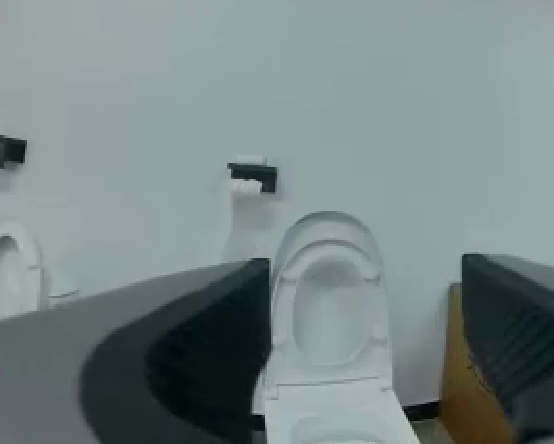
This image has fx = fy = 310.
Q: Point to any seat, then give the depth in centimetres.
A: 323,286, 104 cm
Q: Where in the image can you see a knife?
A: Knife not visible
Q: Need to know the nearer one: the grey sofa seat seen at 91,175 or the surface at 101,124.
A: Grey sofa seat not found
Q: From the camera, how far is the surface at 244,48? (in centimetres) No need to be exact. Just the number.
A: 117
